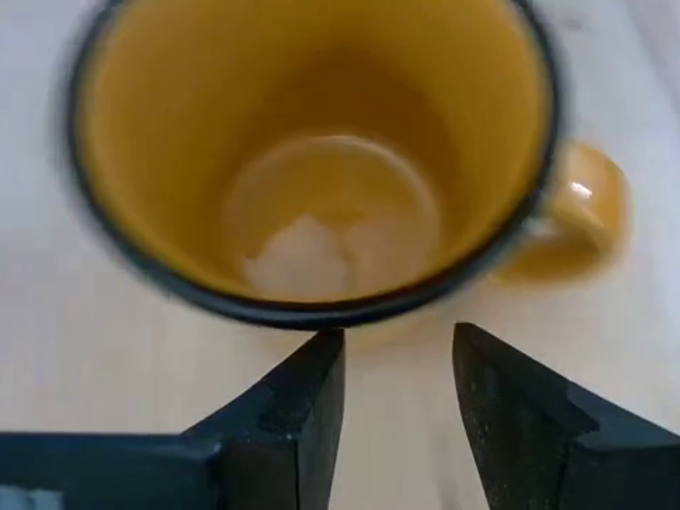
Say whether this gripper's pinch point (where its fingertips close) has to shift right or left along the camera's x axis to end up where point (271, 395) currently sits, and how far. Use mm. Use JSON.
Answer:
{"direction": "left", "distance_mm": 24}

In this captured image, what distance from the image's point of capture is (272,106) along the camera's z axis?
0.526ft

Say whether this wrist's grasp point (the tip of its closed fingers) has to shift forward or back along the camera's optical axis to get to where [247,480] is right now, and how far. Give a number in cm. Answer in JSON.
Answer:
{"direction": "back", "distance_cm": 6.9}

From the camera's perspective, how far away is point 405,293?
97 mm

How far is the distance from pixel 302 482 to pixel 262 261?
0.117 meters

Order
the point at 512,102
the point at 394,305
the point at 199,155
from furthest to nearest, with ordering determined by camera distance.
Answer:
the point at 199,155
the point at 512,102
the point at 394,305

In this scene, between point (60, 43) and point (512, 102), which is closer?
point (512, 102)

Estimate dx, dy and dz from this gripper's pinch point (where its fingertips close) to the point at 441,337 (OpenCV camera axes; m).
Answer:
(0.026, 0.012, 0.069)

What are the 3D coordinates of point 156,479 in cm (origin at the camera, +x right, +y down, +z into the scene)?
(-1.4, 1.8, 3.6)

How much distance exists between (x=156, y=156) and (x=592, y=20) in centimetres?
23.7

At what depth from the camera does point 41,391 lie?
177mm

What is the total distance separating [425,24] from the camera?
0.130 m

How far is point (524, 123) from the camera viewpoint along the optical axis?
111 millimetres

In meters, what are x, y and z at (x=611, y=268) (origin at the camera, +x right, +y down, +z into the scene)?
(0.112, 0.006, 0.185)

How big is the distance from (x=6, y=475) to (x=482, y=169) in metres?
0.127

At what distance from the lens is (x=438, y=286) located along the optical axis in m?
0.097

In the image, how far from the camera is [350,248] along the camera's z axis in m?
0.172

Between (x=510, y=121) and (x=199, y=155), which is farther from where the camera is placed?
(x=199, y=155)

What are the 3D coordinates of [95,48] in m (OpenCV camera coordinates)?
(-0.060, -0.050, 0.114)

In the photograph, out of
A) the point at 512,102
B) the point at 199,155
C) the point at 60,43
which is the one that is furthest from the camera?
the point at 60,43

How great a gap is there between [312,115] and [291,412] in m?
0.128

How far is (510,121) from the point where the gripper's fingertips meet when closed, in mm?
64

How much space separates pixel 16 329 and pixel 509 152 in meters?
0.197

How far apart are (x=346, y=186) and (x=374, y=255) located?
0.095 feet

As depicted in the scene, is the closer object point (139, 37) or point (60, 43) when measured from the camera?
point (139, 37)

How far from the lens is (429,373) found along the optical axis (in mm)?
173

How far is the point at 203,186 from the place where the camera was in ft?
0.506
